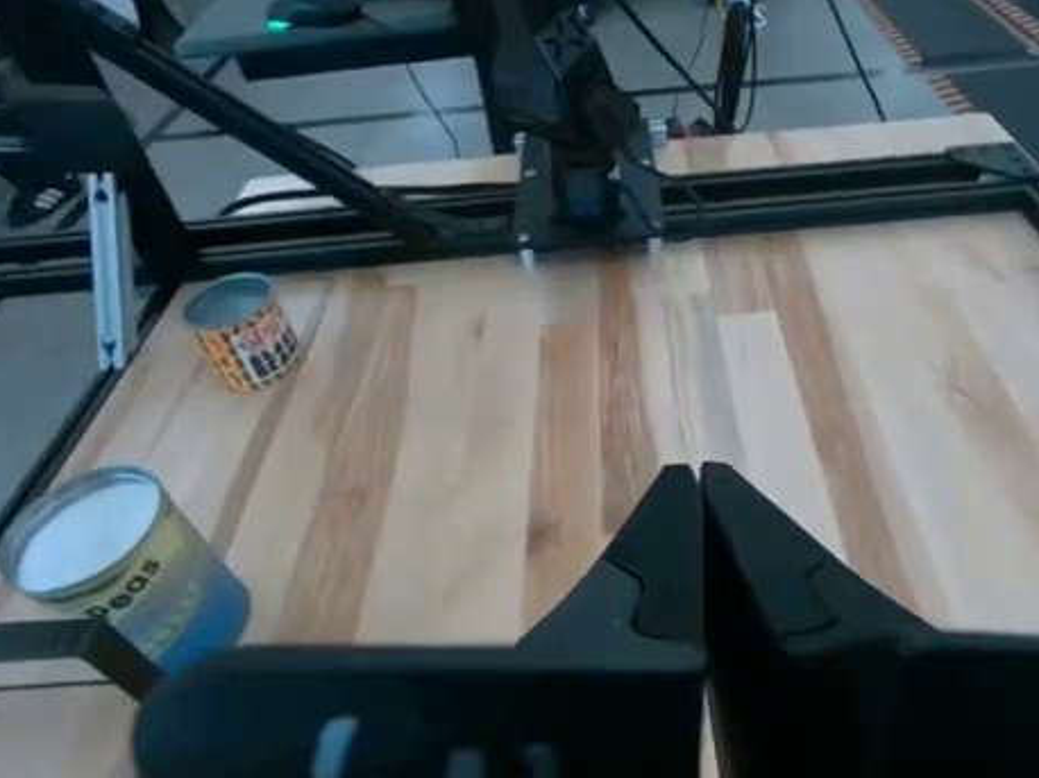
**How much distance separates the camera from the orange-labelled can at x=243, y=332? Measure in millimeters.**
Roughly 507 mm.

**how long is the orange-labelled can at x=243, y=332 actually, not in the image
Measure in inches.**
Roughly 3.3 in.

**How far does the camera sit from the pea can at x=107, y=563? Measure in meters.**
Roughly 0.315 m.

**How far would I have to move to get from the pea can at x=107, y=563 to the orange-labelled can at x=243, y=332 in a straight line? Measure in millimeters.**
Roughly 225 mm.

